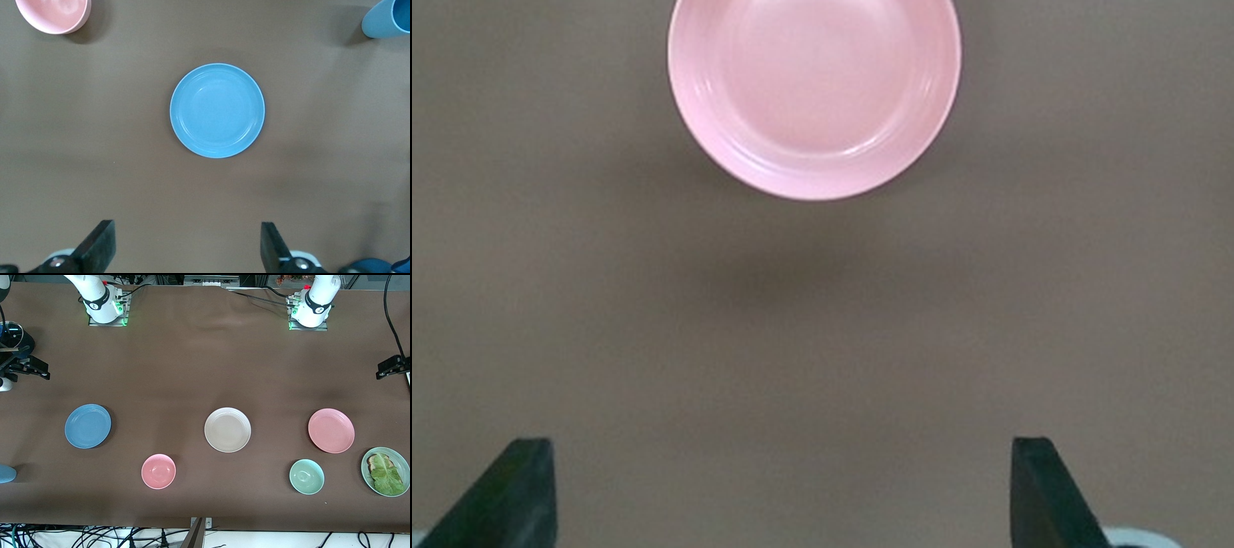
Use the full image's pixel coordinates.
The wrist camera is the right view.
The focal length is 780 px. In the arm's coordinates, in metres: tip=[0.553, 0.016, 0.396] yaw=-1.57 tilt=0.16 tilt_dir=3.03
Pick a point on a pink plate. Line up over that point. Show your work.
Pink plate: at (812, 51)
Going straight down, the gripper lands at: (829, 112)
Gap right in the picture ≈ -0.011 m
Gap up in the picture ≈ 0.043 m
Picture right, in the arm's axes = (cos(yaw), sin(yaw)) = (cos(-1.57), sin(-1.57)) = (0.001, -1.000)
Picture up, in the arm's axes = (-sin(yaw), cos(yaw)) = (1.000, 0.001)
Move = gap right × picture right + gap up × picture up = -0.011 × (0.001, -1.000) + 0.043 × (1.000, 0.001) = (0.043, 0.011) m
Goal = tip + move = (0.553, 0.016) + (0.043, 0.011) = (0.596, 0.027) m
Distance to move = √(0.043² + 0.011²) = 0.044 m
Lined up already (within 0.02 m)? 0.044 ≥ 0.02, so no
